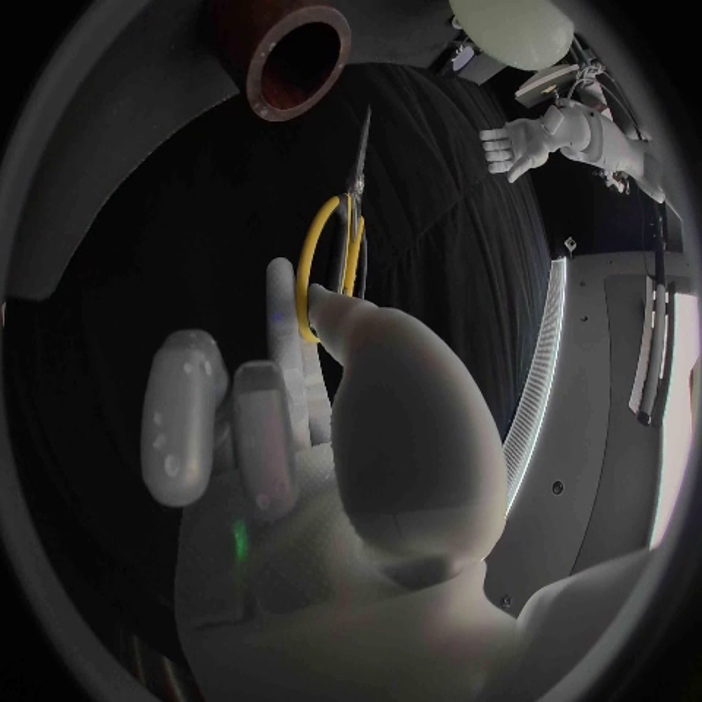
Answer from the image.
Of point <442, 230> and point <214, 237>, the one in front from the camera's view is point <214, 237>.
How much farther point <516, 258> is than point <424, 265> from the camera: 0.41 m.
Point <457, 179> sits 0.74 m from the camera.
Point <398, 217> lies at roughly 0.60 m from the camera.
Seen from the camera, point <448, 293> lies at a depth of 0.73 m.
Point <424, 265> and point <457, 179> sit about 0.51 m from each other.
